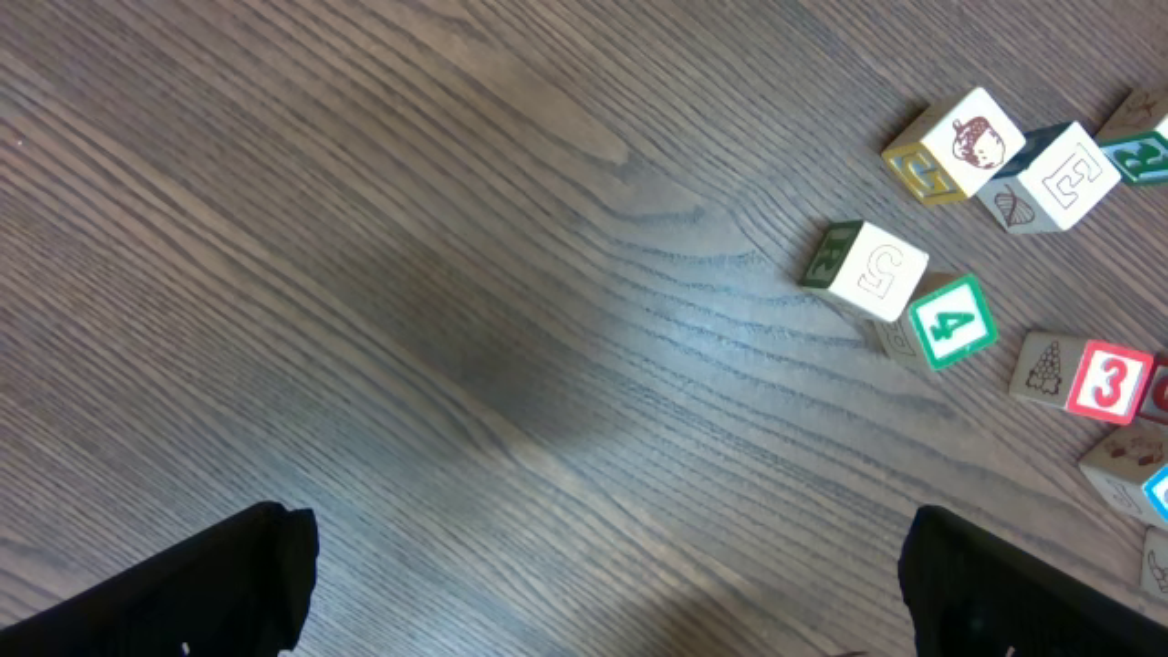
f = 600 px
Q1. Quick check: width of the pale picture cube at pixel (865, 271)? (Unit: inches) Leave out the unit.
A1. 1.5

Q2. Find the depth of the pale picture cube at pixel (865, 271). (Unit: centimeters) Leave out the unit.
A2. 22.5

